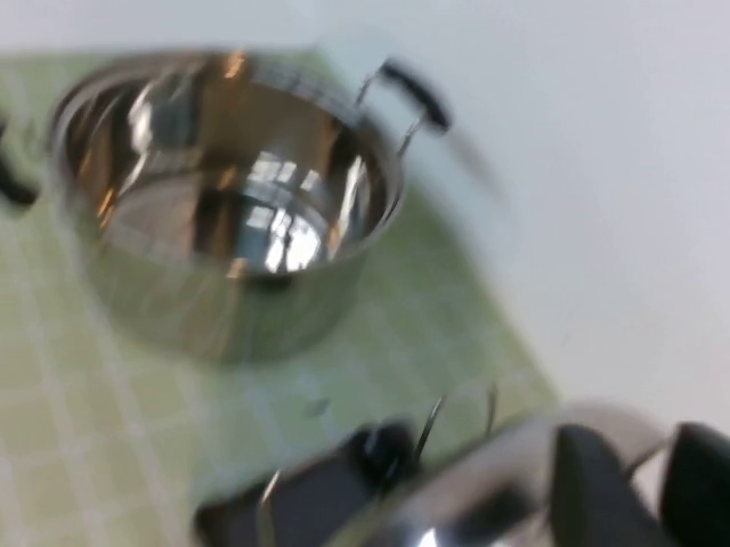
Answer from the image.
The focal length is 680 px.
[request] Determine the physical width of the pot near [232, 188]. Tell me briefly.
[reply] Maybe 210 millimeters.
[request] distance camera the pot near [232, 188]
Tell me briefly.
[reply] Estimated at 601 millimeters.
